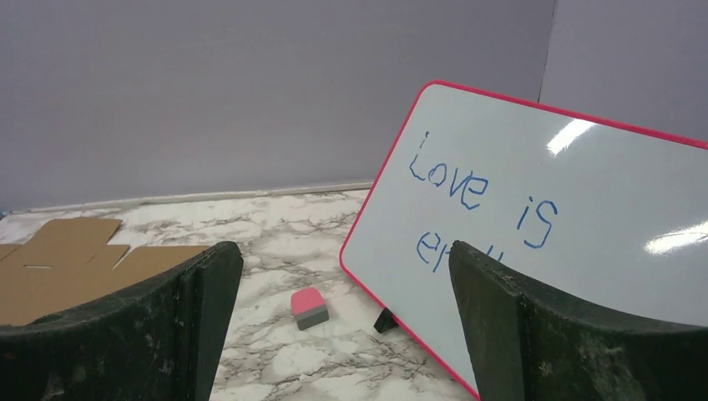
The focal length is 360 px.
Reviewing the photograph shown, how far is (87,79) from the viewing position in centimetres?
65.8

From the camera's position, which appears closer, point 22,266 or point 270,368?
point 270,368

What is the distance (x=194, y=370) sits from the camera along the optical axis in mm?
107

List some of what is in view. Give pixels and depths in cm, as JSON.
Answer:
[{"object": "sheet", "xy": [59, 268], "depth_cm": 63.2}]

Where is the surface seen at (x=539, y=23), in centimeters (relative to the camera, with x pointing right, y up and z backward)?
(30.2, 29.5, -59.1)

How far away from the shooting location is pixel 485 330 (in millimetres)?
107

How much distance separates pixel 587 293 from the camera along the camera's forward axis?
12.51 inches

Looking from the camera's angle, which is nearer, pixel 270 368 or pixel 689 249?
pixel 689 249

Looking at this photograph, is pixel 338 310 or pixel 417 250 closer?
pixel 417 250

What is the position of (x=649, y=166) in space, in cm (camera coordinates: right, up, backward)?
(25.0, 3.1, -30.4)

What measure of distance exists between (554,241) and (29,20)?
853 mm

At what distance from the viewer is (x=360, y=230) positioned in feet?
1.74

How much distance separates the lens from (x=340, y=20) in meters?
0.59

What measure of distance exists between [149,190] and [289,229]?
37.3cm

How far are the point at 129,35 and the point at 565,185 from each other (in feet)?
2.29

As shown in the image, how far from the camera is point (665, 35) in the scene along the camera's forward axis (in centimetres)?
37.4

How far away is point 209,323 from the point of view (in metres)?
0.12

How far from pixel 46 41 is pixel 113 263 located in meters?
0.40
